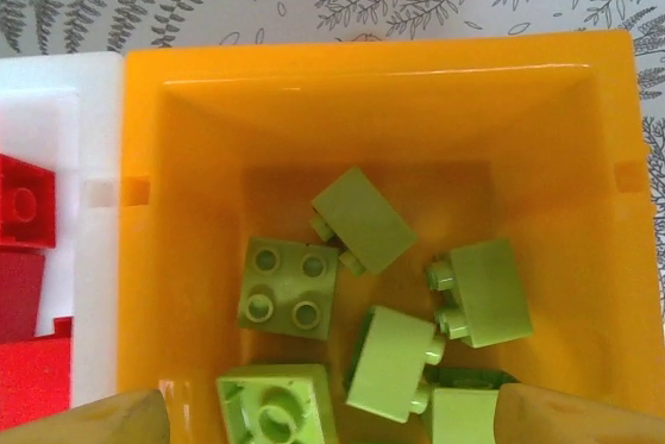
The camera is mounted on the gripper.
Check whether the green brick at (289, 276) lies right of the TCP. (yes/no)
No.
how far left-right is the orange container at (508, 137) relative to the hand
Tell me briefly.
Roughly 0.054 metres right.
hand lined up w/ the light green lego at (276, 405) to within 0.049 metres? (yes/no)
Yes.
